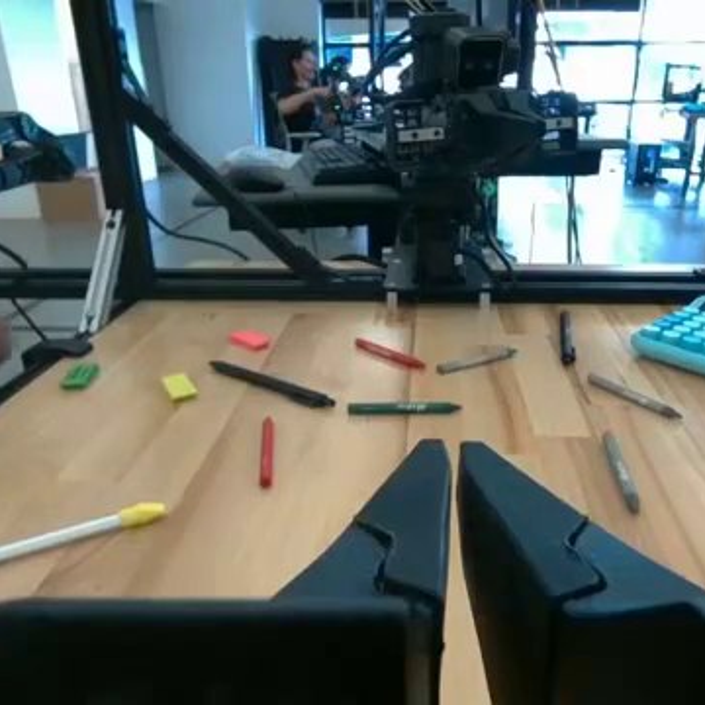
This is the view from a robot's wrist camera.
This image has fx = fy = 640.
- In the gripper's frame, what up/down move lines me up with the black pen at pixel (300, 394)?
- 15.3cm down
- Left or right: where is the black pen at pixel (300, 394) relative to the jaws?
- left
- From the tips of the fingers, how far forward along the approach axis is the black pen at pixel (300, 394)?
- 37.5cm
